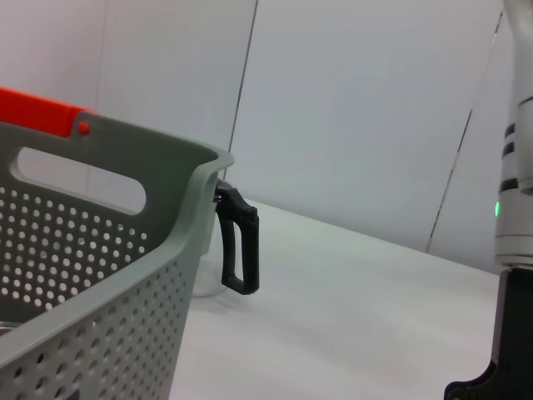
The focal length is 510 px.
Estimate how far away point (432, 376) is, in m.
0.485
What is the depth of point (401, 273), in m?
0.733
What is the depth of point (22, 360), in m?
0.162
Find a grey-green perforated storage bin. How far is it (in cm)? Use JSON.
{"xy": [62, 266], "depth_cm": 38.0}
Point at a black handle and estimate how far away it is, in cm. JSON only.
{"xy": [231, 207], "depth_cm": 50.3}
